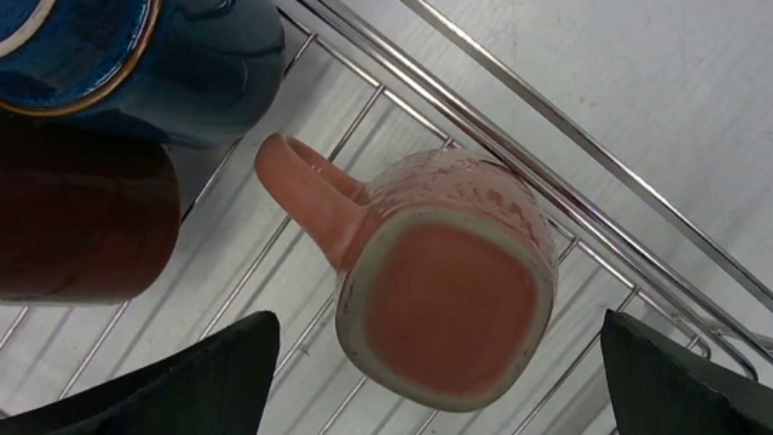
How far sideways must you move the gripper to be aligned with the blue mug located at <137, 34> (mm)? Use a full sentence.
=> To line the gripper up with the blue mug located at <137, 34>, it needs to move 67 mm to the left.
how far forward along the gripper's axis is the blue mug located at <137, 34> relative to the finger tips
I need it in mm. Use a full sentence.
=> Only counting the approach direction, the blue mug located at <137, 34> is forward of the fingertip plane by 41 mm.
